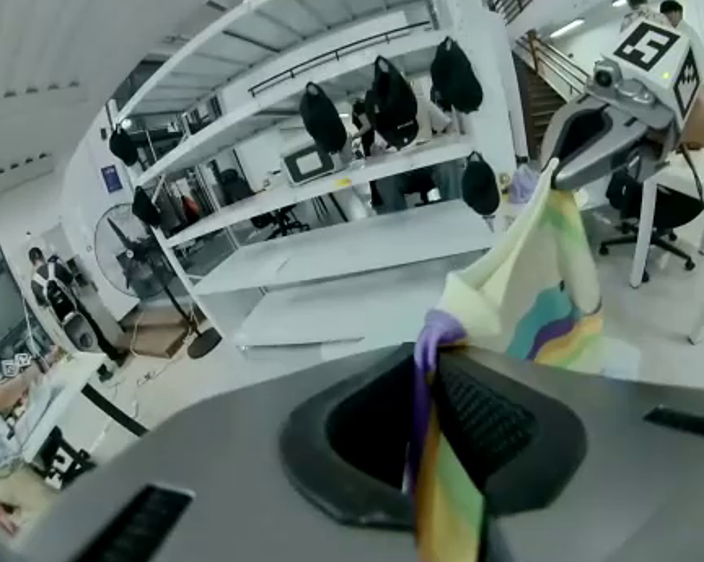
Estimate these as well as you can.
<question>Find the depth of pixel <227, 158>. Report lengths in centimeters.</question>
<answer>557 cm</answer>
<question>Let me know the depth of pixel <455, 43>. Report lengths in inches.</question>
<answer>20 in</answer>
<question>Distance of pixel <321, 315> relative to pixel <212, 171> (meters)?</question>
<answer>5.51 m</answer>
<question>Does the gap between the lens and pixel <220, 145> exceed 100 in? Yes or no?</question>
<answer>no</answer>
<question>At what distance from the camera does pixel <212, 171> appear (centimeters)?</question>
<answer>537 cm</answer>
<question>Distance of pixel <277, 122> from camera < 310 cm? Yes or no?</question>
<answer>yes</answer>
